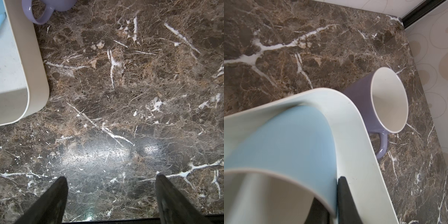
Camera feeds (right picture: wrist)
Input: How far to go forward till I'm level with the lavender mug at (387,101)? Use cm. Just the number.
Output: 13.7
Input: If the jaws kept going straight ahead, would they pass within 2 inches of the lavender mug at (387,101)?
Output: no
